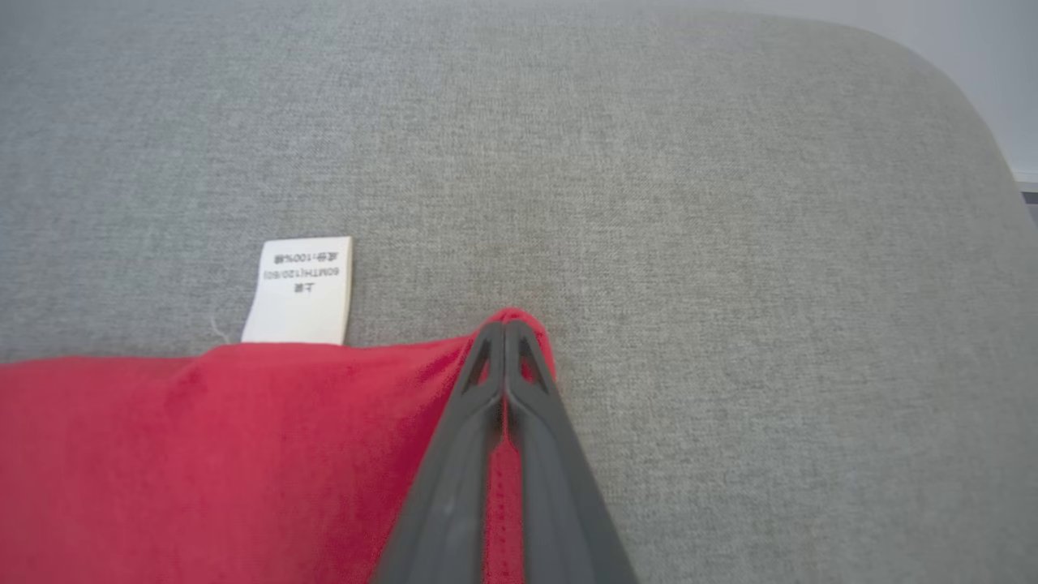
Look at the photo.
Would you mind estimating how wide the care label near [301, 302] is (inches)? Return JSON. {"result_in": 1.1}
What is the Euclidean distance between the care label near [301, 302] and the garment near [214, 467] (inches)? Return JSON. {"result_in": 1.8}
